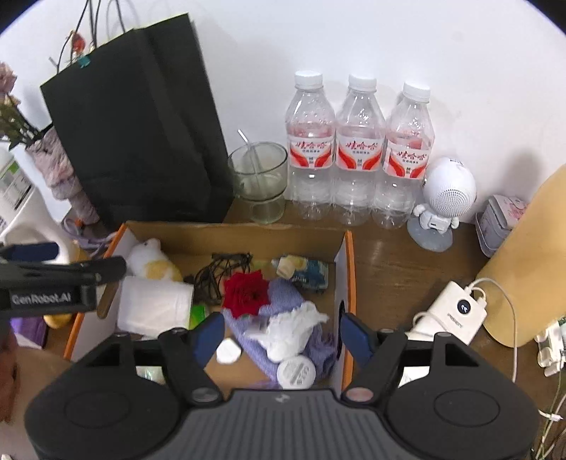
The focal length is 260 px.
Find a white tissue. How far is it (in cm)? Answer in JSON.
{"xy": [283, 339], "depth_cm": 26.5}
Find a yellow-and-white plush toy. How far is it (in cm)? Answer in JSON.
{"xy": [146, 261], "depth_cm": 32.5}
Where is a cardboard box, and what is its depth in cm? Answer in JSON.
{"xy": [189, 245], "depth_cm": 36.6}
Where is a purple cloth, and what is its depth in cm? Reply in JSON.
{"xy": [286, 297], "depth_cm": 32.5}
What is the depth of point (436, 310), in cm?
26.4
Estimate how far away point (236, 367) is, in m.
0.282
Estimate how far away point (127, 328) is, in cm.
25.0
